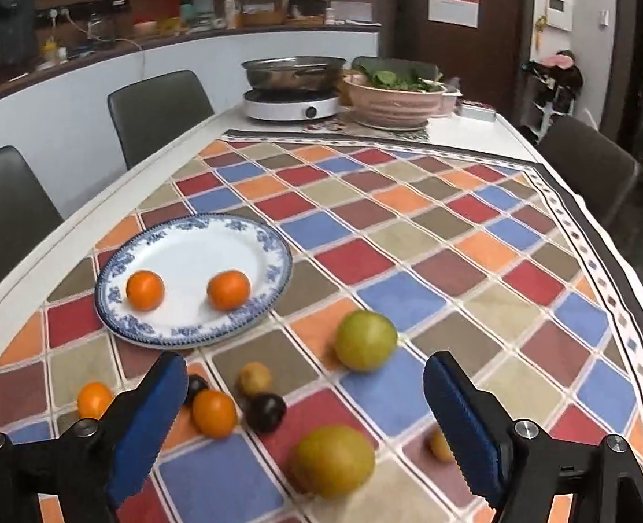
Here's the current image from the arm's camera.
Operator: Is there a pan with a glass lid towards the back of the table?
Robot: Yes, there is.
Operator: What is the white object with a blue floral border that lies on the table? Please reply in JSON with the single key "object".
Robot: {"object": "plate"}
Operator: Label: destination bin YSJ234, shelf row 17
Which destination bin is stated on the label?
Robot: The destination bin stated on the label is YSJ234.
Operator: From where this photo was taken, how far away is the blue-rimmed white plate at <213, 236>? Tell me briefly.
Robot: 42.2 centimetres.
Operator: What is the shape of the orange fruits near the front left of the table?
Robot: The orange fruits are round.
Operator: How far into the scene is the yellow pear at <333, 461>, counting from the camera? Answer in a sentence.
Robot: The camera is 17.9 centimetres from the yellow pear at <333, 461>.
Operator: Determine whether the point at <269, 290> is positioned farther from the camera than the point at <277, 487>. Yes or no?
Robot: Yes
